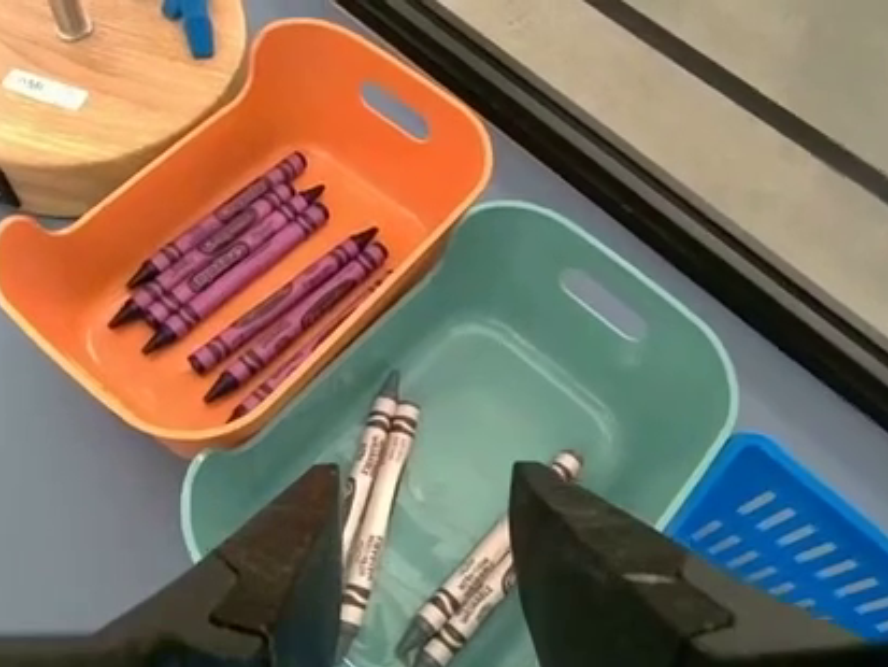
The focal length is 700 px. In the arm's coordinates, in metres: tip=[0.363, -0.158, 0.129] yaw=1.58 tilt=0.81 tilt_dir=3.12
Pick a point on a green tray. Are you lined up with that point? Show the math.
Green tray: pixel (654, 388)
Where the gripper would land if lowered straight down: (379, 618)
Offset right in the picture ≈ 0.092 m
Offset up in the picture ≈ 0.071 m
Picture right, in the arm's axes = (cos(yaw), sin(yaw)) = (cos(1.58), sin(1.58)) = (-0.009, 1.000)
Picture up, in the arm's axes = (-sin(yaw), cos(yaw)) = (-1.000, -0.009)
Move = offset right × picture right + offset up × picture up = 0.092 × (-0.009, 1.000) + 0.071 × (-1.000, -0.009) = (-0.072, 0.091) m
Target = tip + move = (0.363, -0.158) + (-0.072, 0.091) = (0.291, -0.067) m
Distance to move = √((-0.072)² + 0.091²) = 0.116 m
Lined up (within 0.02 m)? 0.116 ≥ 0.02, so no
